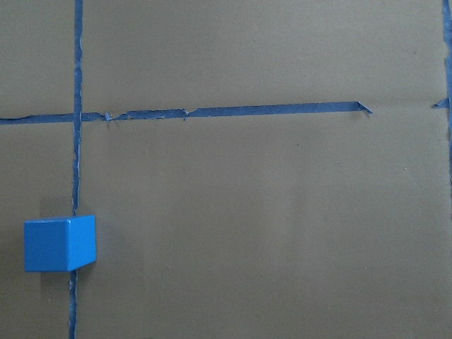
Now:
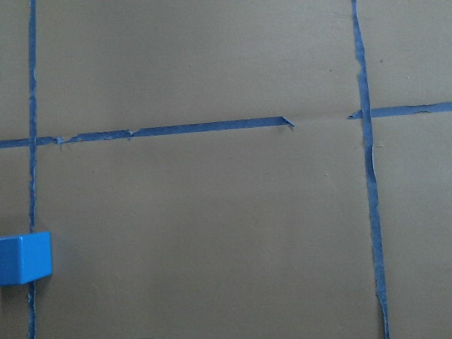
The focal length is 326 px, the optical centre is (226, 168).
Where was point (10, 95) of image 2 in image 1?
[54, 66]
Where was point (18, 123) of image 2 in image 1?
[62, 96]
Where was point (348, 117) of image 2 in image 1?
[433, 106]
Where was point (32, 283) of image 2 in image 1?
[75, 270]
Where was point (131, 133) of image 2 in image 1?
[186, 112]
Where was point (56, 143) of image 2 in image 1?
[103, 119]
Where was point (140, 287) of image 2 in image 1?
[191, 279]
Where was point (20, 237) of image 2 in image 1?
[68, 220]
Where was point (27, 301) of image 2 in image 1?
[69, 288]
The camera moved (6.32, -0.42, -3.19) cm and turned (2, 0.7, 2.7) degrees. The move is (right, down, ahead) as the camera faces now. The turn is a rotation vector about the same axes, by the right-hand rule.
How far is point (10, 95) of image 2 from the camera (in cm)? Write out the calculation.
Same point in image 1: (54, 66)
Lens distortion: small
Without the rotation = (54, 66) rotated by (-2, -0.7, -2.7) degrees = (46, 86)
Disparity in x = 46 - 10 = 36 px
Pixels from centre = 46 - 226 = -180 px
Depth = (focal length · move right - pixels from centre · move ahead) / disparity = (326 · 6.32 - (-180) · (-3.19)) / 36 = (2060.32 - 574.2) / 36 = 1486.12 / 36 = 41.3 cm
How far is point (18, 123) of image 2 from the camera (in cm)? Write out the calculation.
Same point in image 1: (62, 96)
Lens distortion: small
Without the rotation = (62, 96) rotated by (-2, -0.7, -2.7) degrees = (55, 115)
Disparity in x = 55 - 18 = 37 px
Pixels from centre = 55 - 226 = -171 px
Depth = (focal length · move right - pixels from centre · move ahead) / disparity = (326 · 6.32 - (-171) · (-3.19)) / 37 = (2060.32 - 545.49) / 37 = 1514.83 / 37 = 40.9 cm
